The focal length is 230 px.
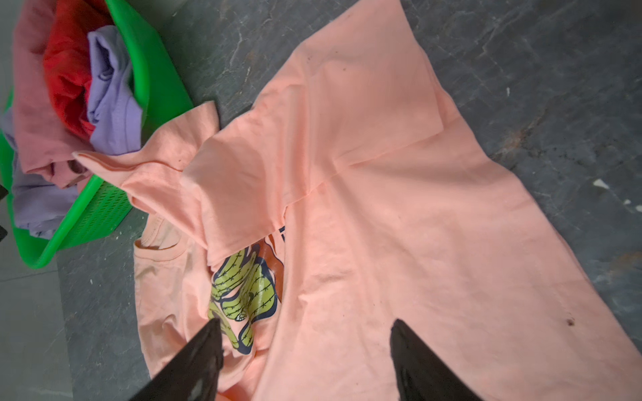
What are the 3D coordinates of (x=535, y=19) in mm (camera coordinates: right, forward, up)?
(172, 170, 128)

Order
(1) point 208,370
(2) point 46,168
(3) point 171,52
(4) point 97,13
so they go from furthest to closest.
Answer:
(3) point 171,52 → (4) point 97,13 → (2) point 46,168 → (1) point 208,370

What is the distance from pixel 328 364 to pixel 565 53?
31.7cm

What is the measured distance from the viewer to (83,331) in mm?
451

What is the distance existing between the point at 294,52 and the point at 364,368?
318 millimetres

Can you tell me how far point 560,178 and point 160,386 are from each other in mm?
253

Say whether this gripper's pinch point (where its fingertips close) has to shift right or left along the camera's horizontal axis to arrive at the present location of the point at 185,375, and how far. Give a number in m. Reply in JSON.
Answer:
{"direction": "left", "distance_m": 0.032}

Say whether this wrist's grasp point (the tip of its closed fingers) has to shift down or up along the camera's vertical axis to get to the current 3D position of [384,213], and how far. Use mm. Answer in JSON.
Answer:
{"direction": "up", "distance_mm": 39}

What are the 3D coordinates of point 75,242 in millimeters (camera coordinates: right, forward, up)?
(-354, 341, -60)

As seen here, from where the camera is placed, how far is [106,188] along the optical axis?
28.5 centimetres

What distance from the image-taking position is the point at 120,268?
1.306 feet

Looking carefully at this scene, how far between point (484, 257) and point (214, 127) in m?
0.317

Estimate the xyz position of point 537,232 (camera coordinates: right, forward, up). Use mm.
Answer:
(173, 169, -23)

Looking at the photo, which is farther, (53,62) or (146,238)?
(146,238)

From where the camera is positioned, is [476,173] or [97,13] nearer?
[476,173]

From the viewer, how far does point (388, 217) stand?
212 mm

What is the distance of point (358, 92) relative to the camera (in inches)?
8.83

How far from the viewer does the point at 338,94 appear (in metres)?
0.233

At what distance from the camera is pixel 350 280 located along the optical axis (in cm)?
22.7

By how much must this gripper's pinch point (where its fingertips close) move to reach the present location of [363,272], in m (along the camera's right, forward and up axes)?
(0.055, 0.128, -0.017)

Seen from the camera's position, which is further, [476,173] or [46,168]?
[46,168]

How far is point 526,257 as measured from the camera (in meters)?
0.172

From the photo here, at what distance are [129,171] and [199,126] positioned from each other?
0.299ft

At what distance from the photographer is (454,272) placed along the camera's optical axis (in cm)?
19.0

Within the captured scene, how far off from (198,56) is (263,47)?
0.368ft

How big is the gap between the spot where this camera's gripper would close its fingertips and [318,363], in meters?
0.185

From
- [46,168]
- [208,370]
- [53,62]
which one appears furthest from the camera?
[46,168]
